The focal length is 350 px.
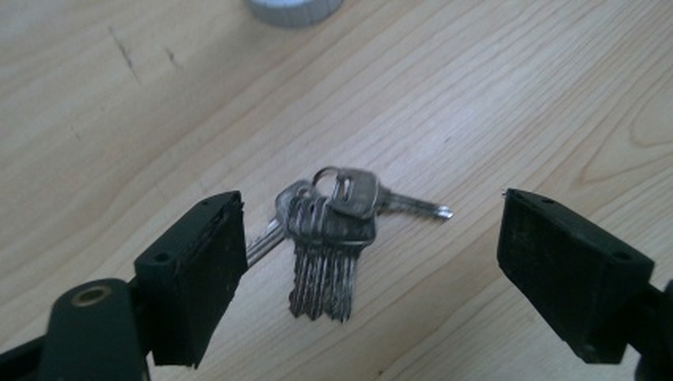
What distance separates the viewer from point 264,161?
16.2cm

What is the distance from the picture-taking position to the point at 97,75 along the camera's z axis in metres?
0.18

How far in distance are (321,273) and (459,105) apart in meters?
0.10

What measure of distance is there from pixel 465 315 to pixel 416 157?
0.226ft

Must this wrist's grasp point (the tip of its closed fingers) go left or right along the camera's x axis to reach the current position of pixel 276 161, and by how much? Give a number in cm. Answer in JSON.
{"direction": "left", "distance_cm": 3.8}

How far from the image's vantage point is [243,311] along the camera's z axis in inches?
5.93

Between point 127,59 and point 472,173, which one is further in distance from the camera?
point 127,59

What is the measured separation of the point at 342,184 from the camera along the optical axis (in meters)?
0.15

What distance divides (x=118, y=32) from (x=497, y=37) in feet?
0.64

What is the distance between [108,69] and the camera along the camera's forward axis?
18.1 cm

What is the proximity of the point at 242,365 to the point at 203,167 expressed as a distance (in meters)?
0.09

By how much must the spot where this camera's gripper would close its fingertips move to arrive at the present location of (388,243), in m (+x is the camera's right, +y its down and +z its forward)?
(0.013, 0.015, 0.035)

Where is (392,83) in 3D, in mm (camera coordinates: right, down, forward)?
(26, -50, 161)

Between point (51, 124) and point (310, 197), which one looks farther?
point (51, 124)

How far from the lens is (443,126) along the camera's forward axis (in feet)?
0.51

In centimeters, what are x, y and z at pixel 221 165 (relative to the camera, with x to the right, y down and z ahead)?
(-5.5, -1.2, 16.4)

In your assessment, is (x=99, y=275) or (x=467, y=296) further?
(x=99, y=275)

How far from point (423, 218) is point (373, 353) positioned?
60mm

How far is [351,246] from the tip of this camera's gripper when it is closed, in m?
0.04

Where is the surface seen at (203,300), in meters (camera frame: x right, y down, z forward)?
(-0.028, 0.024, 0.073)

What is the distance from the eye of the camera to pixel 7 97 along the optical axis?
0.18 metres

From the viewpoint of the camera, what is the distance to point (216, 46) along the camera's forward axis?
0.575 feet

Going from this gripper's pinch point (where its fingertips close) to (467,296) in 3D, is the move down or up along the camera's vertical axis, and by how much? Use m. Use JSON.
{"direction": "down", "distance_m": 0.036}

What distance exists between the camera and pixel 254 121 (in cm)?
16.6

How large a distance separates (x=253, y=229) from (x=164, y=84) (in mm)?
89
